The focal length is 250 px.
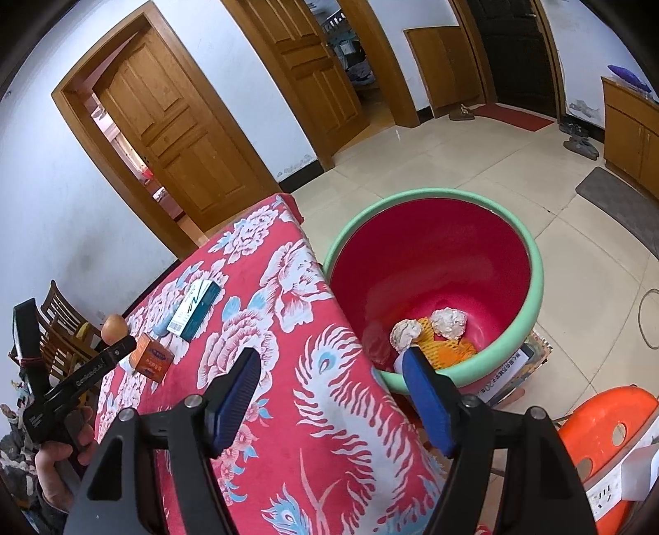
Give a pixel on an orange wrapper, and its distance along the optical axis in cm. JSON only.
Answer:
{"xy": [445, 350], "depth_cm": 38.1}

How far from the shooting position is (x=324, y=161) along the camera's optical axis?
1.746m

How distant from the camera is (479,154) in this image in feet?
3.905

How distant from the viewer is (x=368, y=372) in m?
0.171

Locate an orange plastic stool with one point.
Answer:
(606, 428)

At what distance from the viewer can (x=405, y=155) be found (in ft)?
4.873

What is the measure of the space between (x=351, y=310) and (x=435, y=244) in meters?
0.153

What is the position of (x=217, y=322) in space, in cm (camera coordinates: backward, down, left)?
(-28.5, 4.4, 13.9)

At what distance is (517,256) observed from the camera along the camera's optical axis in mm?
212

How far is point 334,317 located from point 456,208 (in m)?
0.208

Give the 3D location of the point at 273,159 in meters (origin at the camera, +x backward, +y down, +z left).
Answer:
(-1.600, -0.902, 0.403)

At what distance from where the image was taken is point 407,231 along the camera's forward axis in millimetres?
331

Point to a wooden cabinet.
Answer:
(630, 124)

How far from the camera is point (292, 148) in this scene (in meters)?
1.599

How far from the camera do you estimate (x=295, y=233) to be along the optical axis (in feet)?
1.074

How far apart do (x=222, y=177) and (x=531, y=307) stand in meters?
2.124

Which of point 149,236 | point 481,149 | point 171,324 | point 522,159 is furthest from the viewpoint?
point 149,236

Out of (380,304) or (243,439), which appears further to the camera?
(380,304)

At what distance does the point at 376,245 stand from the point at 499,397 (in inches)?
12.76

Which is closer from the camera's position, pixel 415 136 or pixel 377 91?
pixel 415 136
